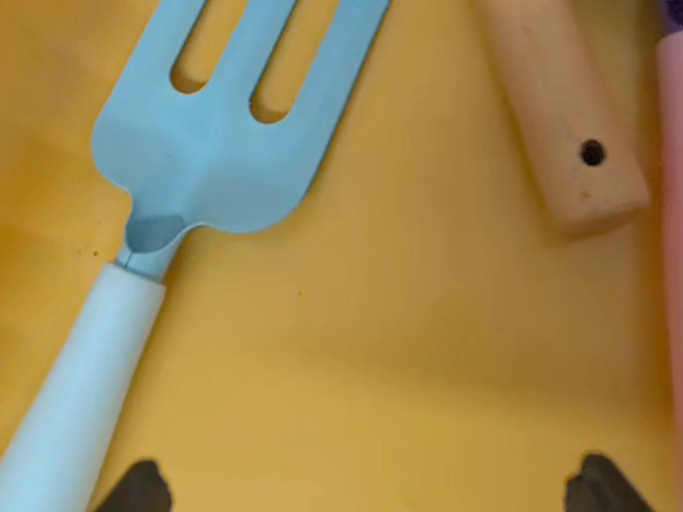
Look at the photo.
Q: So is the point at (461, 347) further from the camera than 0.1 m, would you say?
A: Yes.
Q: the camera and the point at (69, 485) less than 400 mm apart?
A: Yes.
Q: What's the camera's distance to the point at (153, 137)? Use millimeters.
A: 185 mm.
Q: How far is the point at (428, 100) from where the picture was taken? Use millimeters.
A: 188 mm.
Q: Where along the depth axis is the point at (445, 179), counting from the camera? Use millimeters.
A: 186 mm.
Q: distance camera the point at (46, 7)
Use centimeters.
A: 16.7 cm.
